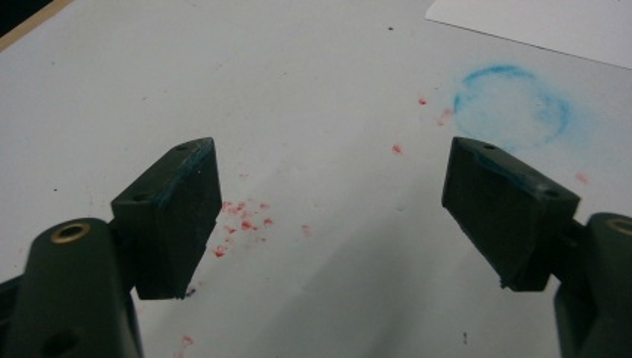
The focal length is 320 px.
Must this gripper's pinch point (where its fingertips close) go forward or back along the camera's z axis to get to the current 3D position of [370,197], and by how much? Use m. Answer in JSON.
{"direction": "forward", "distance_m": 0.033}

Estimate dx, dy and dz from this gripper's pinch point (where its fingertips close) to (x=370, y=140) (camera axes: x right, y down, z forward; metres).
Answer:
(0.021, -0.014, 0.047)

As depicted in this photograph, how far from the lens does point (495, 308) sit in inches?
4.34

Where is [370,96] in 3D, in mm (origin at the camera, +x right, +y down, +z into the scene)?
(28, -43, 168)

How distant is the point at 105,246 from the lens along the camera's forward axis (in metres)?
0.066

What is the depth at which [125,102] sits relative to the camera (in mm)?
217

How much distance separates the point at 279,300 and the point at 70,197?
14.5 centimetres

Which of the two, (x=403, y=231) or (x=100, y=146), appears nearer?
(x=403, y=231)

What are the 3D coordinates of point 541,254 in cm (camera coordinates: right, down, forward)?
(5.4, 1.8, 7.6)

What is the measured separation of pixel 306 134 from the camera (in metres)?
0.166

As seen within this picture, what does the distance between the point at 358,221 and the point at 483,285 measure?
5.2cm

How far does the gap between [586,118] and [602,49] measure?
4.0 cm

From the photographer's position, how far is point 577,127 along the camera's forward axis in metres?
0.133

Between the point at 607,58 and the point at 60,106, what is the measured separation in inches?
12.98

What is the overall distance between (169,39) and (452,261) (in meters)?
0.243

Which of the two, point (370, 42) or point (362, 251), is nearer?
point (362, 251)

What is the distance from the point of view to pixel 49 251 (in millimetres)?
64

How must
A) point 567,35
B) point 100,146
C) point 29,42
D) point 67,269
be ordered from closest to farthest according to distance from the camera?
point 67,269 → point 567,35 → point 100,146 → point 29,42

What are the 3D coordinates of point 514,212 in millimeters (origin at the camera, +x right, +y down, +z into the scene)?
(49, 8, 80)

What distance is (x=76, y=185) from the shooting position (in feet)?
0.625

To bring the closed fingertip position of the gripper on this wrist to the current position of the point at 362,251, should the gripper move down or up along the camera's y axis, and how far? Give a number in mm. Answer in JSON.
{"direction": "down", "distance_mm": 34}

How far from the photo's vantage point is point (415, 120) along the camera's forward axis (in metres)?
0.154

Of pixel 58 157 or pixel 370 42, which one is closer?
pixel 370 42

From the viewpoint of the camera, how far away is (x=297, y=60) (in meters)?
0.194

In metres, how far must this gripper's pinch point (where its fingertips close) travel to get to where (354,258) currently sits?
0.044

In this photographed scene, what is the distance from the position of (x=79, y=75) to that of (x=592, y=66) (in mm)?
326

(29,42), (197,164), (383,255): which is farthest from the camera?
(29,42)
